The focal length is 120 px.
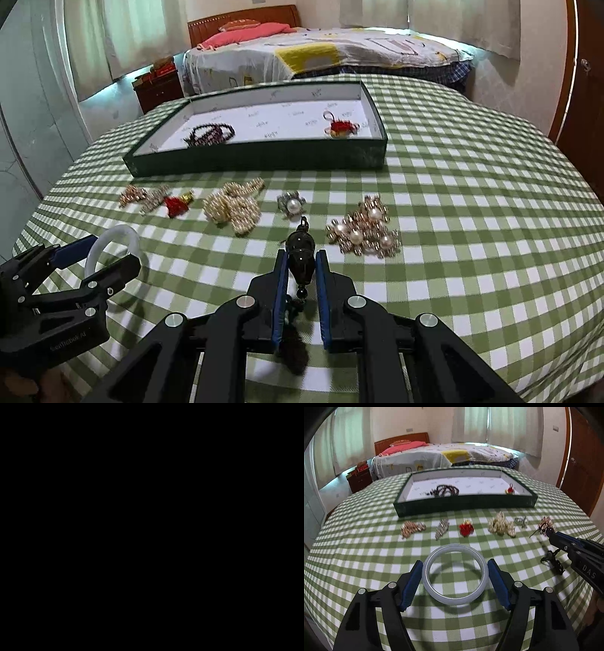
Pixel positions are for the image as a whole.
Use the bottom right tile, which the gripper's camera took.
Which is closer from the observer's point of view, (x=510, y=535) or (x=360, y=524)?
(x=510, y=535)

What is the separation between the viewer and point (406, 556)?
154 millimetres

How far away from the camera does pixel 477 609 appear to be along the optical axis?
0.10m

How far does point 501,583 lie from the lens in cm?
7.8

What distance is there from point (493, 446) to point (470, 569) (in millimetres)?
1986

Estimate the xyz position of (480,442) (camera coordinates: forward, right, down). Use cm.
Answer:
(146.5, 41.6, -149.9)

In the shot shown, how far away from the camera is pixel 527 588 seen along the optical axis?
6.6 centimetres

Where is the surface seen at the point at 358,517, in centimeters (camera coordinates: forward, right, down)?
(23.0, -26.9, -4.1)

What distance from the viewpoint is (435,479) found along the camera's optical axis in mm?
361

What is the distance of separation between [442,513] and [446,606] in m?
0.17

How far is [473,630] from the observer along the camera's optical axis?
0.09 meters

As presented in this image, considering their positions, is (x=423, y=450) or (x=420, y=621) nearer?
(x=420, y=621)

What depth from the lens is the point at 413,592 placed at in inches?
3.26

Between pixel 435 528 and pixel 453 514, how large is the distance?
0.05 meters

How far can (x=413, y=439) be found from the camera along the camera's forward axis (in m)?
1.89

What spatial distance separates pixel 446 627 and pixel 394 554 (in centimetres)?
12.3

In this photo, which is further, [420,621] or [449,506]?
[449,506]
